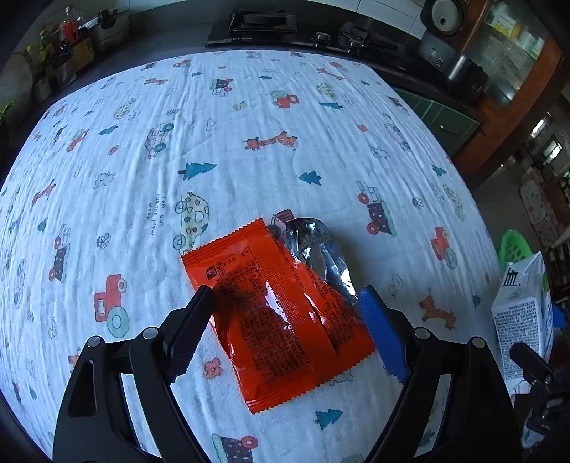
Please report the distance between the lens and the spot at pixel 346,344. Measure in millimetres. 107 millimetres.
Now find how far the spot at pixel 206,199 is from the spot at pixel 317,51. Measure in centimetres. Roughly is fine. 48 centimetres.
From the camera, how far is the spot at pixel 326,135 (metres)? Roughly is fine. 0.21 metres.
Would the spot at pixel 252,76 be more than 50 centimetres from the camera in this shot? No.
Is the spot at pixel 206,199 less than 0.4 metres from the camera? Yes.
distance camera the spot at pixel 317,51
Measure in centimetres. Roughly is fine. 39 centimetres.
